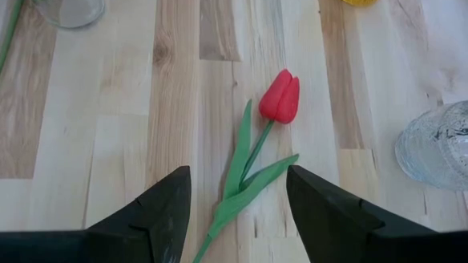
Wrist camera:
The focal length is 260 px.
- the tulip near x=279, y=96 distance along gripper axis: 11.8cm.
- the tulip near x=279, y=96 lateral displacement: Right: 4.3cm.
